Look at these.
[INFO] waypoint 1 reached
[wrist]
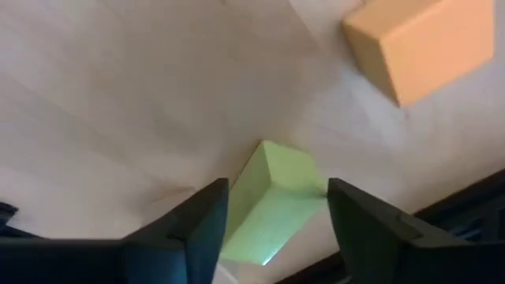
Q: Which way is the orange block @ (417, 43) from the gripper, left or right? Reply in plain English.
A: My answer: right.
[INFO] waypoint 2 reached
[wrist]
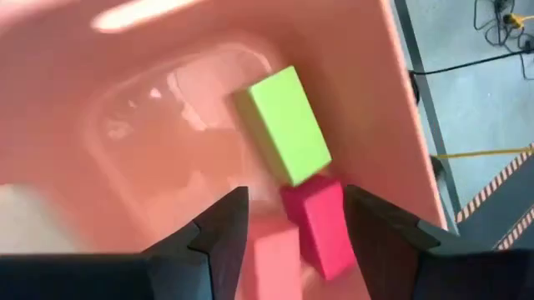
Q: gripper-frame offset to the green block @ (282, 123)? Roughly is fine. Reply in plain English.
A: 0 centimeters to the left, 2 centimeters up and 5 centimeters forward from the fingertips.
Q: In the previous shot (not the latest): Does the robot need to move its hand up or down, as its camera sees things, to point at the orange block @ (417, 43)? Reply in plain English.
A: Up, in the camera frame.
